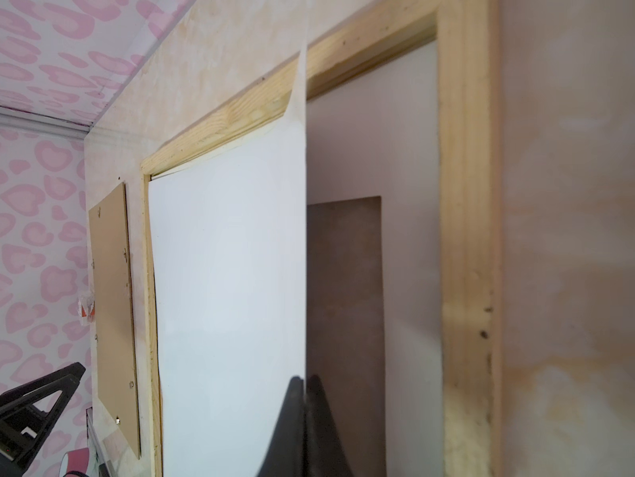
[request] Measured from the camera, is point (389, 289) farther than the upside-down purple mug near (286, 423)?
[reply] not in this picture
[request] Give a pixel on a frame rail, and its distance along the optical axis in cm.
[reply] (464, 207), 9cm
